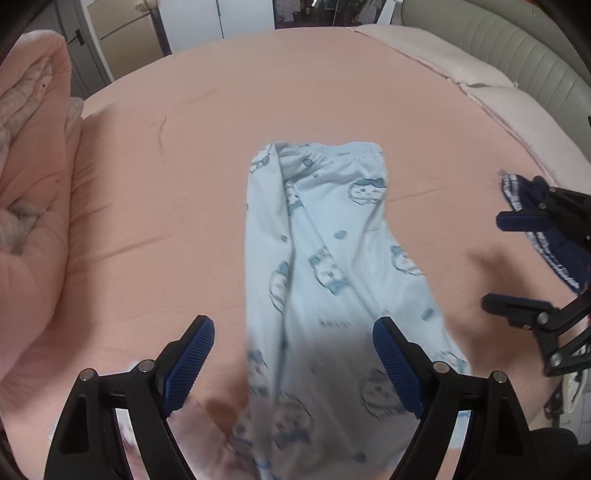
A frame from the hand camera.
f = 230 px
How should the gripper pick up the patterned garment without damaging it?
Pinch the fabric gently and lift slowly.
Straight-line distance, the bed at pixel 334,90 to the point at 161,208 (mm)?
321 mm
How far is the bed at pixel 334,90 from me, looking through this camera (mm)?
330 mm
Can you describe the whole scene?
A light blue garment with a cartoon print lies on a bed with a pink sheet, with bunched pink bedding on the left and a pale green padded headboard at the upper right. Black gripper jaws with dark blue pads come in from the bottom and the right. A dark blue cloth with white markings lies near the right edge.
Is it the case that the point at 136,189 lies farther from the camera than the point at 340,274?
yes
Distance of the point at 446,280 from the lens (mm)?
194 mm
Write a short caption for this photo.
Black grippers with blue pads reach over a light blue patterned garment lying on a pink bed.
